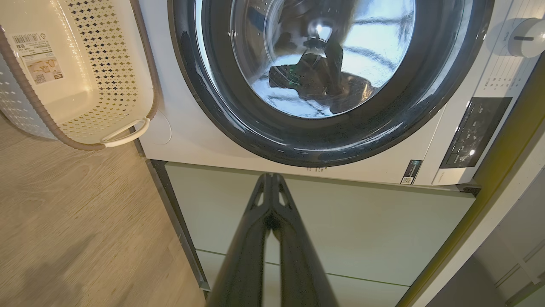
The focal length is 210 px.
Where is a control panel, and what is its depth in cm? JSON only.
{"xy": [475, 131], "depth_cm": 36.1}
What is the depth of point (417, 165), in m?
0.411
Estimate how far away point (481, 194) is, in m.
0.419
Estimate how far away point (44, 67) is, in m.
0.343
